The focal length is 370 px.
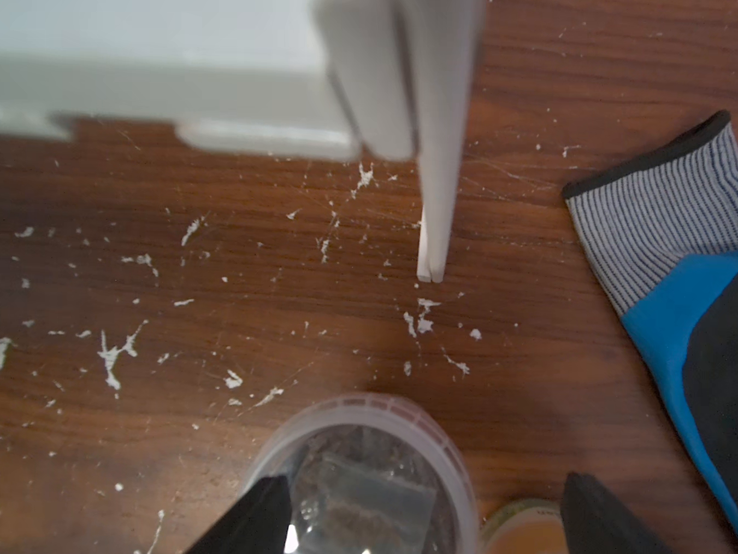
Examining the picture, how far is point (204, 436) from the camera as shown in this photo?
0.599 feet

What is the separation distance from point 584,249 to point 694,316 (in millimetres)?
50

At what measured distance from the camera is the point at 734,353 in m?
0.13

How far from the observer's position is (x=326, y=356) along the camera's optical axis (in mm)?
177

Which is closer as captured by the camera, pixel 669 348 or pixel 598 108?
pixel 669 348

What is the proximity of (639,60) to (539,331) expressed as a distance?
0.14m

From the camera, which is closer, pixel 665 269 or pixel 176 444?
pixel 665 269

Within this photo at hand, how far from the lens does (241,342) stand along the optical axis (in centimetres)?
18.6

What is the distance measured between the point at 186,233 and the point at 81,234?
56 millimetres

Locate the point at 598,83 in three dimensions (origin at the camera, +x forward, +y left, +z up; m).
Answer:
(0.171, -0.114, 0.089)

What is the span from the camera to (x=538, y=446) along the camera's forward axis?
15.5 cm

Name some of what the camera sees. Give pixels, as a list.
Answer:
- seed container [358,505]
- orange-lidded tub [523,534]

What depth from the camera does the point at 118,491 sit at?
0.612ft

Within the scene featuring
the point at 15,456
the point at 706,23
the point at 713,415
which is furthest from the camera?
the point at 15,456

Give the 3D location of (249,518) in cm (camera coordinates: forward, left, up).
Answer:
(7.7, 2.4, -4.6)

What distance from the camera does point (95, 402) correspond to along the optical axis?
0.20m

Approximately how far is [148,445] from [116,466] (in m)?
0.02

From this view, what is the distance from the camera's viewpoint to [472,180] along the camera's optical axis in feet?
0.58
